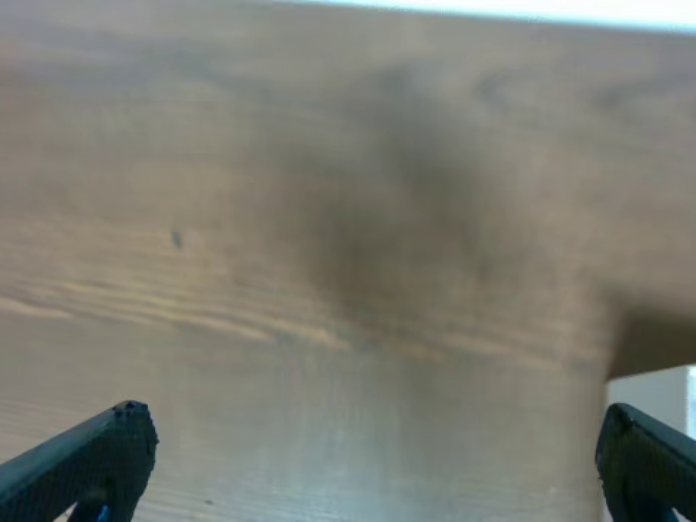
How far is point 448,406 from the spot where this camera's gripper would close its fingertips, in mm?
262

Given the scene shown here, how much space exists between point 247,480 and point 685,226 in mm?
395

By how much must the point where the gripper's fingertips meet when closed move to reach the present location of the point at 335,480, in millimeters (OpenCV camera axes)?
(-12, 118, 229)

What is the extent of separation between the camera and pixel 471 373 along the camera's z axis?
1.128 ft

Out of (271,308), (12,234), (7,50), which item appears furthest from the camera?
(7,50)

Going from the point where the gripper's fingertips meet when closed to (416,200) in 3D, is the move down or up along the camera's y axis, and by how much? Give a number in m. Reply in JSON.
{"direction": "up", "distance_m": 0.084}

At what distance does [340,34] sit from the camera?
1.489 feet

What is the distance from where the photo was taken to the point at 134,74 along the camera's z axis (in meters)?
0.45

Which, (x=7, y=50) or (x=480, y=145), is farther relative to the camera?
(x=7, y=50)

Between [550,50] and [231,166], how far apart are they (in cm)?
31.7

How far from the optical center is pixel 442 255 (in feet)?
1.23

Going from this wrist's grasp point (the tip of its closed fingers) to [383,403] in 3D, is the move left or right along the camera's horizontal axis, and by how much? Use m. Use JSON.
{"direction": "right", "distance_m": 0.023}

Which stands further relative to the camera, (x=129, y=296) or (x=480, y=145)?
(x=480, y=145)

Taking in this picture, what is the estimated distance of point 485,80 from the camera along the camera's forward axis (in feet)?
1.41

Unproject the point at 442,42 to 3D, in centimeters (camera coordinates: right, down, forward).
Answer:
(9.1, -20.9, 44.5)

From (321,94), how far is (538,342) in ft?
0.93

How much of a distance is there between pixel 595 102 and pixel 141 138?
0.41 metres

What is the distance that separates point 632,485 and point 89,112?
1.606 feet

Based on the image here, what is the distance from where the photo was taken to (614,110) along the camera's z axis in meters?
0.41

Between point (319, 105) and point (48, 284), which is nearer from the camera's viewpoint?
point (48, 284)

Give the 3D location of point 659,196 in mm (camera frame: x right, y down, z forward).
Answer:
(263, -55, 384)

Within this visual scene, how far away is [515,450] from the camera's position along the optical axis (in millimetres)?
326

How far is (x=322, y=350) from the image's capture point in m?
0.35

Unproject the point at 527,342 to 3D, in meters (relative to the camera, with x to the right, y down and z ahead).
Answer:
(0.135, 0.062, 0.350)

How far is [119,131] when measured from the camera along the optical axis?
16.88 inches

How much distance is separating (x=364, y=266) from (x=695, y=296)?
261mm

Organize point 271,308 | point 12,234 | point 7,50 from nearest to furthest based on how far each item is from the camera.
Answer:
point 271,308 → point 12,234 → point 7,50
